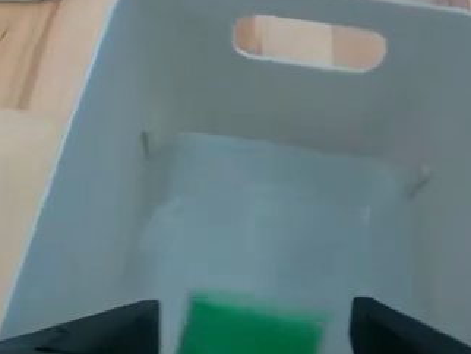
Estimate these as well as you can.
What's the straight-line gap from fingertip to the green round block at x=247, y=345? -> 1.1 centimetres
